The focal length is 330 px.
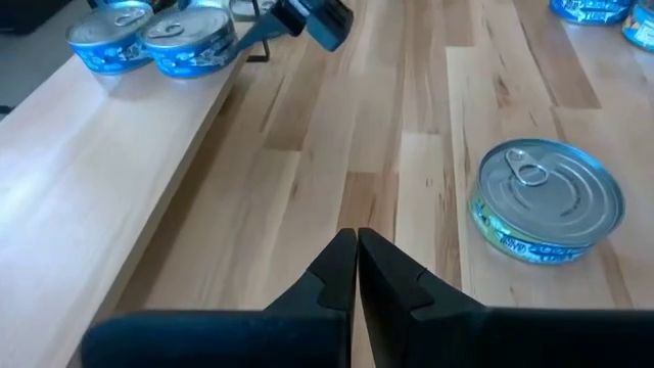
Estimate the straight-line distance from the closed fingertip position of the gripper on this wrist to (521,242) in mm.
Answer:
146

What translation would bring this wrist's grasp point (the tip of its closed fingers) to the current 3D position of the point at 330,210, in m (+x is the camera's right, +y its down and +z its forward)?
(-0.009, -0.001, 0.150)

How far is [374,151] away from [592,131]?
0.187m

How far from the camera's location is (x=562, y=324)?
35 millimetres

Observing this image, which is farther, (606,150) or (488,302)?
(606,150)

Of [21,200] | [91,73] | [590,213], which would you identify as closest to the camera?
[590,213]

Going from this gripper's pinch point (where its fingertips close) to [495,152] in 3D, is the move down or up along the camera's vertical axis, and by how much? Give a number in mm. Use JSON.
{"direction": "up", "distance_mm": 44}

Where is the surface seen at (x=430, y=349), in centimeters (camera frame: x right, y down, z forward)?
(1.6, 2.5, 5.1)

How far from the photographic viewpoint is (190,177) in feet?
0.966

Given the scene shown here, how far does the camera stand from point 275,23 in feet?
0.867

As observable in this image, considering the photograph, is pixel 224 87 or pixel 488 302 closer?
pixel 488 302

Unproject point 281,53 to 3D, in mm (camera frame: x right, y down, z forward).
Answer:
(-58, -163, 403)

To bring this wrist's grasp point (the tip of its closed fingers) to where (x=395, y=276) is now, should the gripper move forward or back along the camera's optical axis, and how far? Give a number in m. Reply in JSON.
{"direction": "back", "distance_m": 0.038}

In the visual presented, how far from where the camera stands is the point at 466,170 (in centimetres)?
27.0

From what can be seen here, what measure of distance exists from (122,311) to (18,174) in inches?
5.47

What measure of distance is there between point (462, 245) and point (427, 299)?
186 mm

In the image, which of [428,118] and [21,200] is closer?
[21,200]

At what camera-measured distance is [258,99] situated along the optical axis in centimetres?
35.2

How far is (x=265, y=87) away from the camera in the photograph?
1.198 ft

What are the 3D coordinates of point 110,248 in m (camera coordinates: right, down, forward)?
(-0.137, 0.039, 0.205)

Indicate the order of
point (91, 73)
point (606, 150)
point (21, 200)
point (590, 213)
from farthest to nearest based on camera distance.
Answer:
point (91, 73)
point (606, 150)
point (21, 200)
point (590, 213)

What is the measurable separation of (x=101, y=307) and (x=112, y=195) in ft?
0.266

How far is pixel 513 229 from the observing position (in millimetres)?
202

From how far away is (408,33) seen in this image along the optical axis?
1.323 ft

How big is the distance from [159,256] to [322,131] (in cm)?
17.3

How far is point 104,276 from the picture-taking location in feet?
0.638

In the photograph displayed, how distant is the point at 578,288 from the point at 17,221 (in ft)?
1.225
